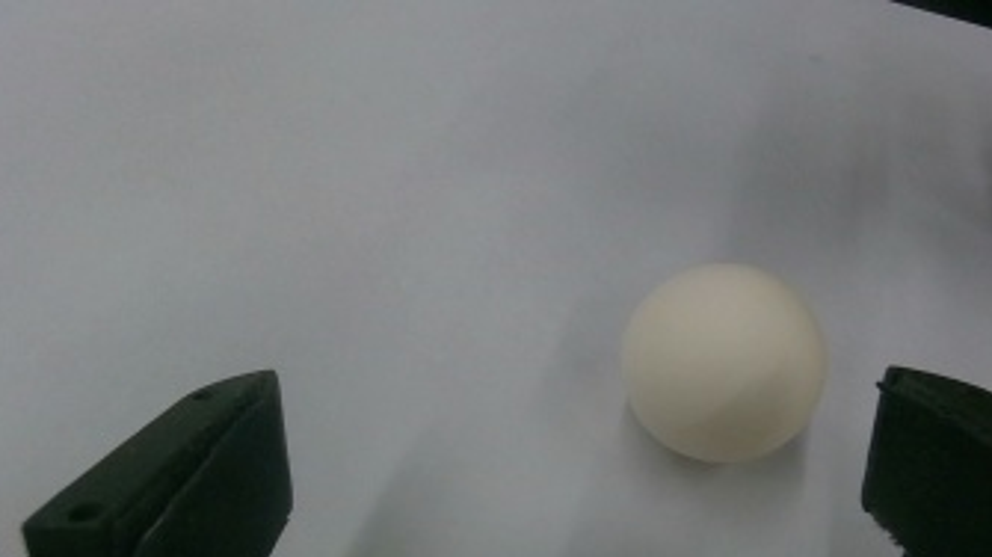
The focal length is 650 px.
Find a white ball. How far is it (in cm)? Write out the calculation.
Position in the image: (724, 348)
Endpoints: (623, 362), (824, 362)
Apparent size = 824 − 623 = 201 px
True size ≈ 3.7 cm
Distance from the camera = focal length × true size ÷ apparent size = 650 × 3.7 ÷ 201 = 12.0 cm
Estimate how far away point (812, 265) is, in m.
0.19
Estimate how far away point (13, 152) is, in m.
0.19
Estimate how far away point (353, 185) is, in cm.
19.2
